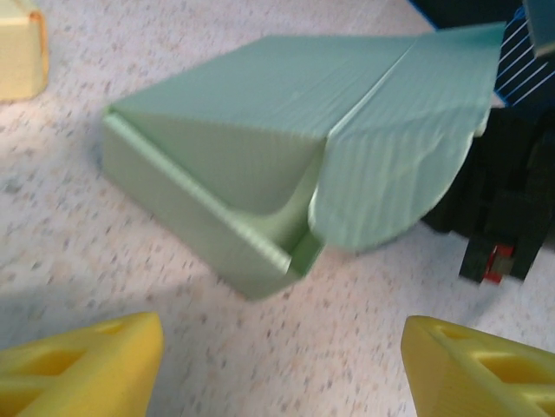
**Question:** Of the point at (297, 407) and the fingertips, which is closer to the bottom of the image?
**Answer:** The point at (297, 407).

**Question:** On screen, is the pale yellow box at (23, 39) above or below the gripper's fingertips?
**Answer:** Above.

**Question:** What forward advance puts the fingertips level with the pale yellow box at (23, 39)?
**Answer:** 100 mm.

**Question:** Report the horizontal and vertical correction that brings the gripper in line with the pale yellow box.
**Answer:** Left by 118 mm, then up by 72 mm.

